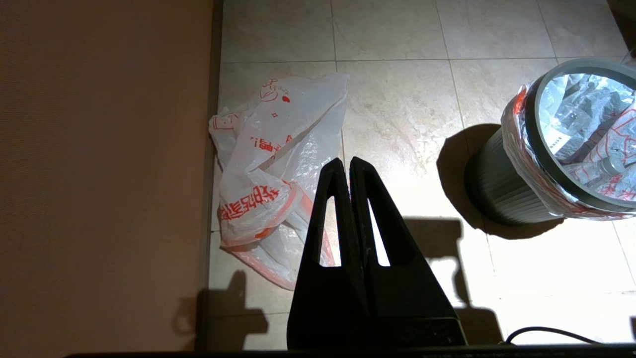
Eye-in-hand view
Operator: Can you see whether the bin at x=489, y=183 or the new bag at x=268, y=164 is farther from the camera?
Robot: The bin is the farther one.
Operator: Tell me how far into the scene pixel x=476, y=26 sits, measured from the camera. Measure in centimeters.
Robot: Maybe 104.0 cm.
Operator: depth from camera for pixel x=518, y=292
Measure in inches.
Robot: About 28.1 in from the camera.
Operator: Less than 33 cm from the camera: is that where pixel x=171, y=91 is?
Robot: Nope.
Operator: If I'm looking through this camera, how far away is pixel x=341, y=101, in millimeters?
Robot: Looks like 809 mm.
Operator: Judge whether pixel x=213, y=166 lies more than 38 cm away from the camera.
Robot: Yep.
